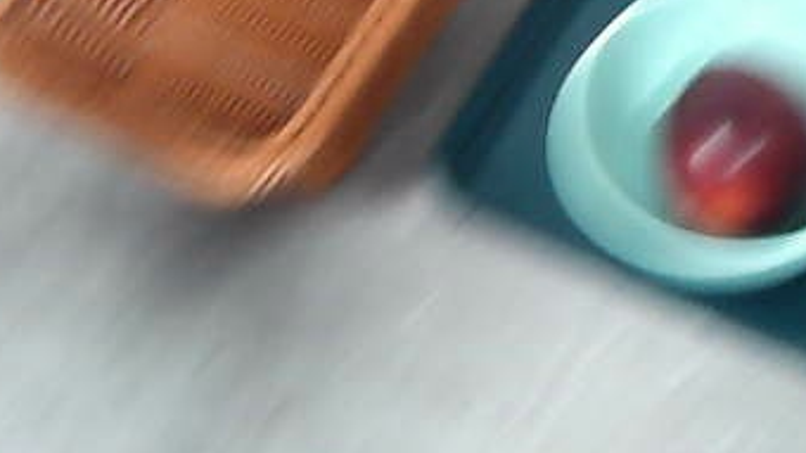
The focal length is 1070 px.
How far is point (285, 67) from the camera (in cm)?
49.5
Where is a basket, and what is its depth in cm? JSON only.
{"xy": [167, 24], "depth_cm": 52.3}
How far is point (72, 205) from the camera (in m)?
0.50
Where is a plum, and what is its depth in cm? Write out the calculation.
Position in the image: (740, 150)
Opposite edges: (740, 69), (740, 233)
Apparent size = 233 − 69 = 164 px
Real size ≈ 5.8 cm
Depth = focal length × real size / apparent size = 1070 × 5.8 / 164 = 37.8 cm
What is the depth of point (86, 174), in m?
0.51
